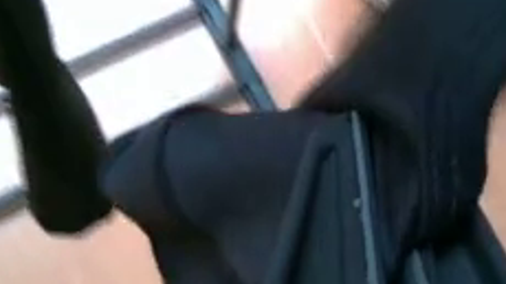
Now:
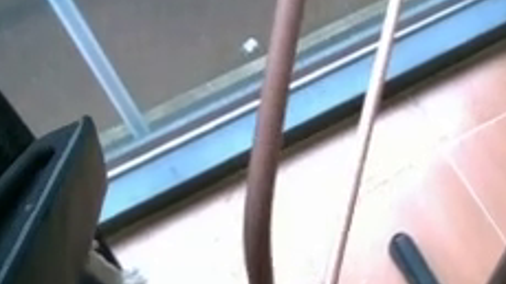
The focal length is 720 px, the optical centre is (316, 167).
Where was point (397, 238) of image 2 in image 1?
out of view
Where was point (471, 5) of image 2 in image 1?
out of view
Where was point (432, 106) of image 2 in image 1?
out of view
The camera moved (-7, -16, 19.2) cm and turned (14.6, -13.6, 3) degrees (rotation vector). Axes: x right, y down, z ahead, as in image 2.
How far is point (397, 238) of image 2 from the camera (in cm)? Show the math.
In image 1: out of view, so can't triangulate
Depth ≈ 117.6 cm
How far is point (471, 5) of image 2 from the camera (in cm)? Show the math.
In image 1: out of view, so can't triangulate
Depth ≈ 131.5 cm
